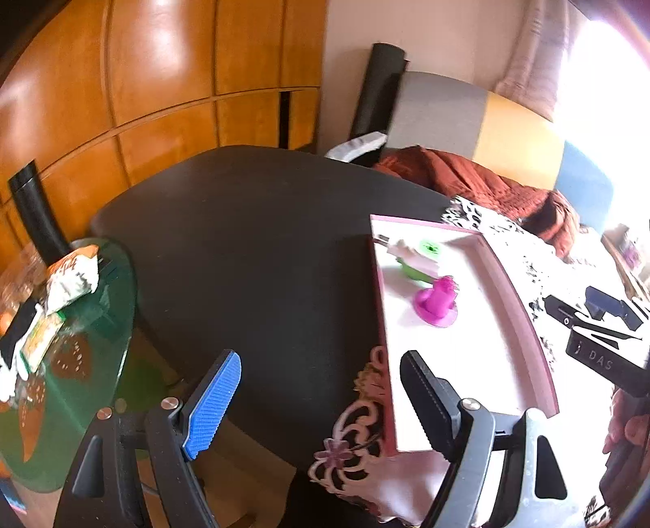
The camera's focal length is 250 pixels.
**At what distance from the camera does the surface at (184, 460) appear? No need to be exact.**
5 cm

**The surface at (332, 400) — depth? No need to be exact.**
19 cm

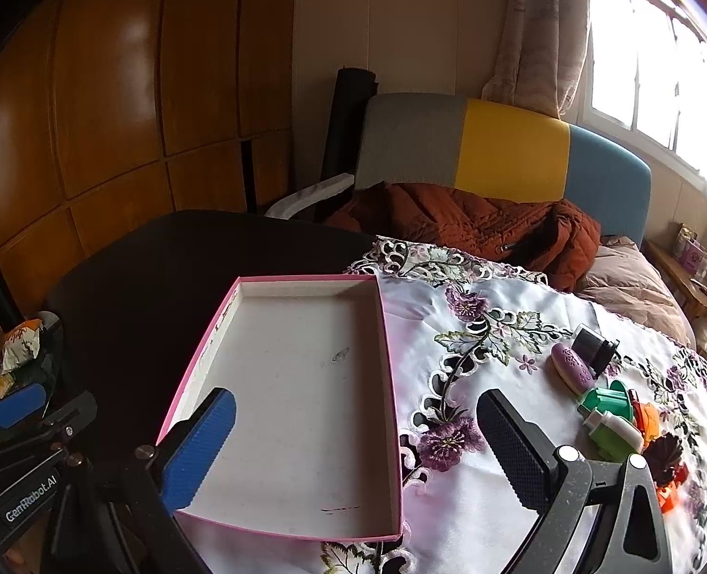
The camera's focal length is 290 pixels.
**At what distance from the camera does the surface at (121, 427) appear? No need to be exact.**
20 cm

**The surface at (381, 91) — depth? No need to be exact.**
109 cm

